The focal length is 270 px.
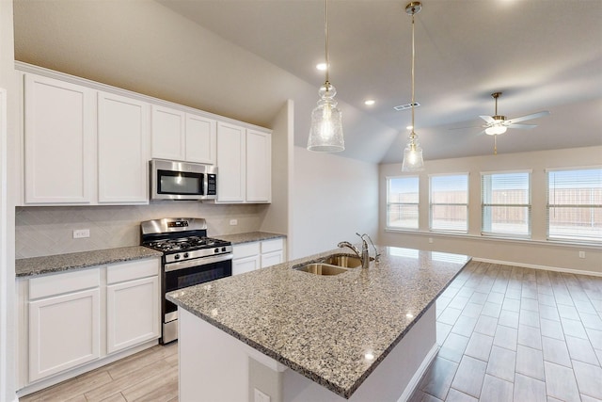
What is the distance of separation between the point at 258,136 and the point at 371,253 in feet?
7.80

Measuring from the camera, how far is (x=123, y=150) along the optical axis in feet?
8.73

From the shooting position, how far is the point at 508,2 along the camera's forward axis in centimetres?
220

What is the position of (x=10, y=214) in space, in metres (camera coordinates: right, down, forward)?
(-1.94, 0.09, 1.78)

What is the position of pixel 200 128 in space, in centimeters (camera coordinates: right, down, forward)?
(-124, -90, 329)

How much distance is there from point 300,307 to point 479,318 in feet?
10.5

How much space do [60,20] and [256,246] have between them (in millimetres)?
2863

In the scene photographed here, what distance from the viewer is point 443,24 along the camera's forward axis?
252 cm

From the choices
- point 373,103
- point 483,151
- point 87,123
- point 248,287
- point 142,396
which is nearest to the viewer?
point 248,287

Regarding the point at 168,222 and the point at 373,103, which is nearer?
the point at 168,222

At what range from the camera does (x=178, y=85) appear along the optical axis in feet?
10.1

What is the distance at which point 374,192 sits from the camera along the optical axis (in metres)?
7.64

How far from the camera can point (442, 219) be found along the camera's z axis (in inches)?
273

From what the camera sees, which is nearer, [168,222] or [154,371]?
[154,371]

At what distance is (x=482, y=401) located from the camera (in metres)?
2.01

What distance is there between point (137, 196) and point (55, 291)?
1.06 m

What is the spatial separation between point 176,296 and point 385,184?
704cm

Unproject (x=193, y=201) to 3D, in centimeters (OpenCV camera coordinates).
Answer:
(-145, 1, 358)

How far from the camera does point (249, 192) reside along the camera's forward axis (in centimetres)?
386

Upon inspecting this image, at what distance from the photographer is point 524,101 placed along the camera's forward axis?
439 centimetres

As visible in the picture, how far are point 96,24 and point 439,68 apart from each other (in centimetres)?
365

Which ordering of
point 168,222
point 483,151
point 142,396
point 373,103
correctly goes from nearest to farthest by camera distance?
point 142,396 → point 168,222 → point 373,103 → point 483,151

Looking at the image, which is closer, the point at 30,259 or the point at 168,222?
the point at 30,259
